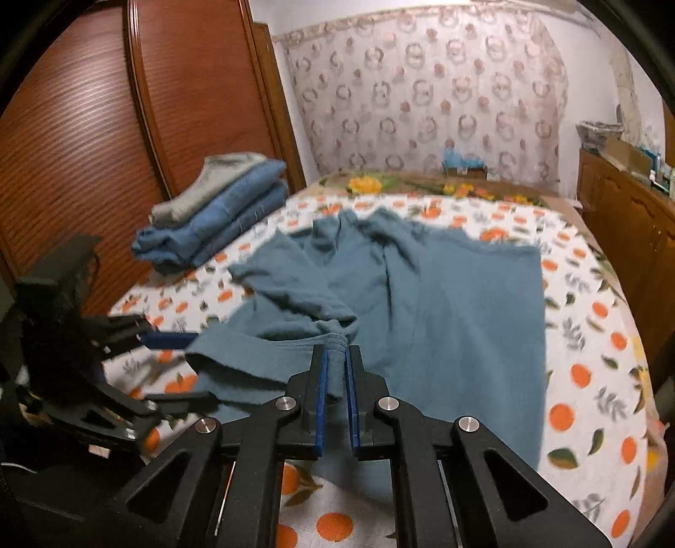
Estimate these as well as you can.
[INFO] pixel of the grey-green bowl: Not found.
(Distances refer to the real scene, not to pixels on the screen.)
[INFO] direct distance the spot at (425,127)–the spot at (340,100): 2.4 ft.
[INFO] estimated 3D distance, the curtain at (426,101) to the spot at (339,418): 6.9 ft.
